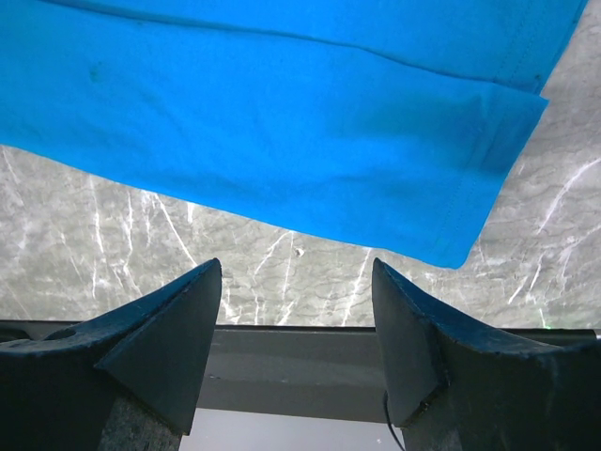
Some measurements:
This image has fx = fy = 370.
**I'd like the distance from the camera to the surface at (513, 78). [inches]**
approximately 6.9 in

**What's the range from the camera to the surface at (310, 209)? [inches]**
approximately 9.2 in

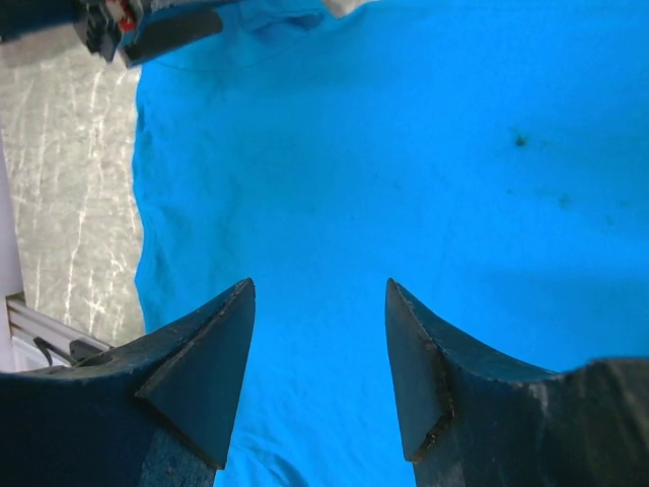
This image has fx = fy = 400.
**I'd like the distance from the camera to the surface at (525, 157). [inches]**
approximately 10.0 in

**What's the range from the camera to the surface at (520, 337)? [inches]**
approximately 10.9 in

